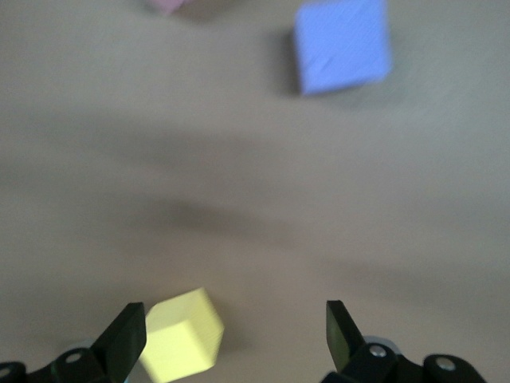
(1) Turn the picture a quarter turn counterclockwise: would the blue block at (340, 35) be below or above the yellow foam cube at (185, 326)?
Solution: above
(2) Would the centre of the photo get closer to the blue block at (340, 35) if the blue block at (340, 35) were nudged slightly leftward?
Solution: yes
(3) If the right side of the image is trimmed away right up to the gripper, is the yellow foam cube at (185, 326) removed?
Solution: no
